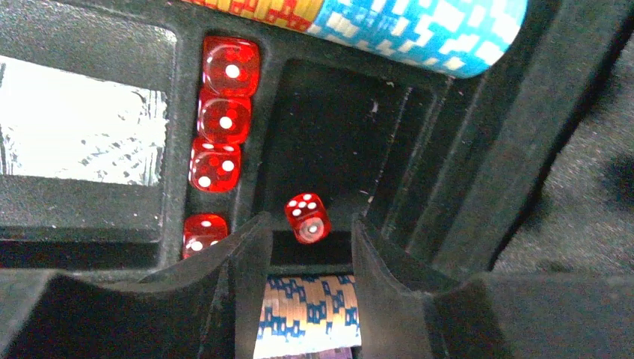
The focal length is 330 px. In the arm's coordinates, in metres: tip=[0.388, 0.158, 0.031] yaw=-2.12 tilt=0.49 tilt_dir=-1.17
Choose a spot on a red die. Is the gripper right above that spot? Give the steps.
Red die: pixel (304, 209)
Going straight down, the gripper lands at: (307, 213)
Offset right in the picture ≈ -0.001 m
Offset up in the picture ≈ 0.000 m
Picture right, in the arm's axes = (cos(yaw), sin(yaw)) = (cos(-2.12), sin(-2.12)) = (-0.522, -0.853)
Picture up, in the arm's axes = (-sin(yaw), cos(yaw)) = (0.853, -0.522)
Move = offset right × picture right + offset up × picture up = -0.001 × (-0.522, -0.853) + 0.000 × (0.853, -0.522) = (0.001, 0.001) m
Target = tip + move = (0.388, 0.158) + (0.001, 0.001) = (0.389, 0.159) m
Distance to move = √(0.001² + 0.001²) = 0.001 m
Lined up (within 0.02 m)? 0.001 < 0.02, so yes
